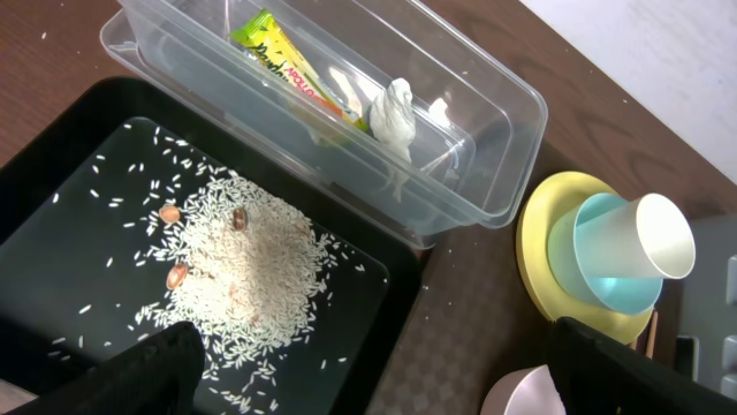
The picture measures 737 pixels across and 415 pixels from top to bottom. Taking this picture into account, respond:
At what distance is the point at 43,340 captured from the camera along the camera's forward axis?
0.234 metres

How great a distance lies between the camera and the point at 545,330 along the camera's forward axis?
14.46 inches

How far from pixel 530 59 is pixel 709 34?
198 mm

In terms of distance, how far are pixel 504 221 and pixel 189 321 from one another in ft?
0.762

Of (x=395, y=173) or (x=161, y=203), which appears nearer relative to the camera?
(x=395, y=173)

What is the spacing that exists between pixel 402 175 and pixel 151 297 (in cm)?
19.4

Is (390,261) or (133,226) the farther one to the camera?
(390,261)

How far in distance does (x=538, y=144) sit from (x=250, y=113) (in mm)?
225

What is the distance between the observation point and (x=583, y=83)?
50.2 centimetres

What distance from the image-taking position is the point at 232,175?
298 millimetres

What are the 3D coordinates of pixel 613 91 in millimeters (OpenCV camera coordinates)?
(340, -164, 521)

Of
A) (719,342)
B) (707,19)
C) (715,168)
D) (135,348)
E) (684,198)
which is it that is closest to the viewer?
(135,348)

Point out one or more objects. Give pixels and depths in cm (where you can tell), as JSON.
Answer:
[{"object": "rice scraps", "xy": [249, 259], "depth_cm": 28.7}, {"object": "clear tub", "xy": [506, 173]}, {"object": "black tray", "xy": [69, 173], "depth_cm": 26.1}]

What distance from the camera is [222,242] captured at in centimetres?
28.3

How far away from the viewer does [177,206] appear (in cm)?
27.9

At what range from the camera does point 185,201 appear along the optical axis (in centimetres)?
28.2

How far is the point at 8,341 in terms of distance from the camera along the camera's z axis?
22.7 centimetres

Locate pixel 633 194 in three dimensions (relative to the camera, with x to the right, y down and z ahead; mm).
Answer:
(336, -18, 475)
